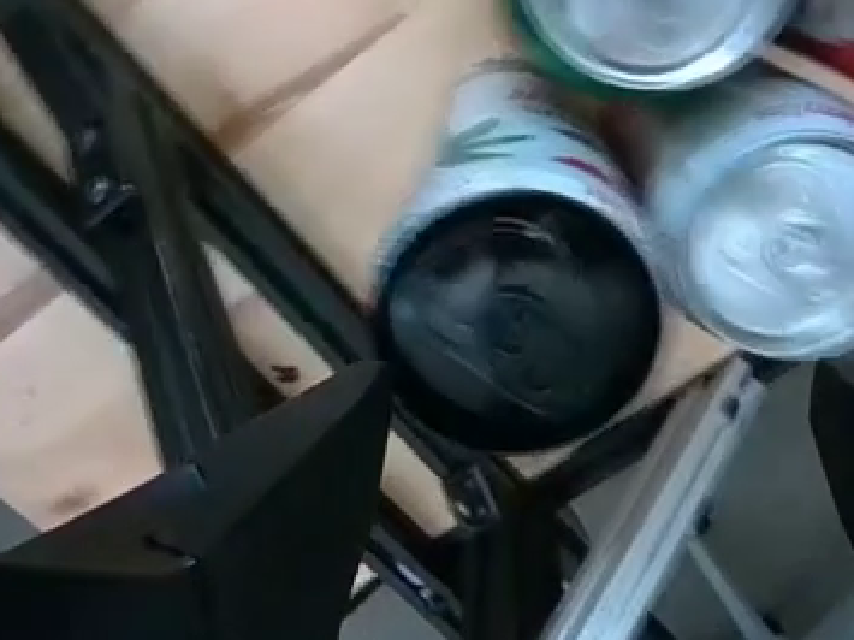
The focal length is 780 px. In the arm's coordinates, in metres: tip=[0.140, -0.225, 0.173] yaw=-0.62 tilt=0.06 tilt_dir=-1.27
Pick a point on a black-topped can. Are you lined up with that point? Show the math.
Black-topped can: at (520, 316)
Going straight down, the gripper lands at: (583, 294)
Error right in the image ≈ -0.012 m
Error up in the image ≈ -0.004 m
Image right, in the arm's axes = (cos(yaw), sin(yaw)) = (cos(-0.62), sin(-0.62)) = (0.814, -0.581)
Image up, in the arm's axes = (-sin(yaw), cos(yaw)) = (0.581, 0.814)
Move = error right × image right + error up × image up = -0.012 × (0.814, -0.581) + (-0.004) × (0.581, 0.814) = (-0.012, 0.004) m
Goal = tip + move = (0.140, -0.225) + (-0.012, 0.004) = (0.128, -0.221) m
Length of the move = √((-0.012)² + 0.004²) = 0.013 m
Lined up (within 0.02 m)? 0.013 < 0.02, so yes
